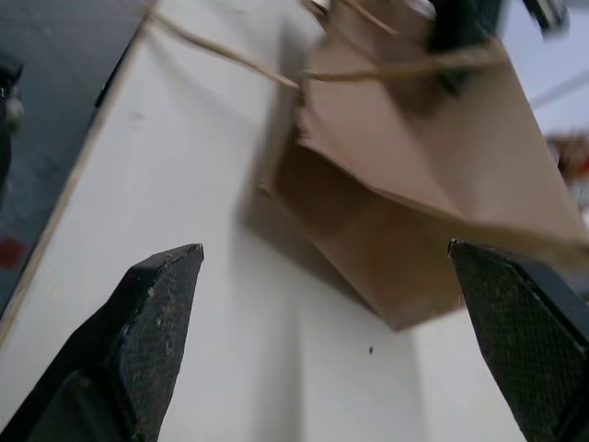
Q1. Compute the norm of the vector from point (271, 47) to point (186, 128). Give it in cm.
A1. Between point (271, 47) and point (186, 128), the distance is 11.1 centimeters.

Q2. Tell me the distance from the camera to point (412, 363). Give it in cm.
A2. Point (412, 363) sits 19.5 centimeters from the camera.

Q3. Estimate the camera's range to point (376, 331). Give it in cm.
A3. Point (376, 331) lies at roughly 18.4 centimeters from the camera.

Q4. What's nearer the camera in this picture, point (271, 47) or point (186, 128)?
A4. Looking at point (271, 47) and point (186, 128), what sits nearer the lens is point (186, 128).

Q5. which one is more distant point (487, 176) or point (505, 324)
A5. From the camera's viewpoint, the farther of point (487, 176) and point (505, 324) is point (487, 176).

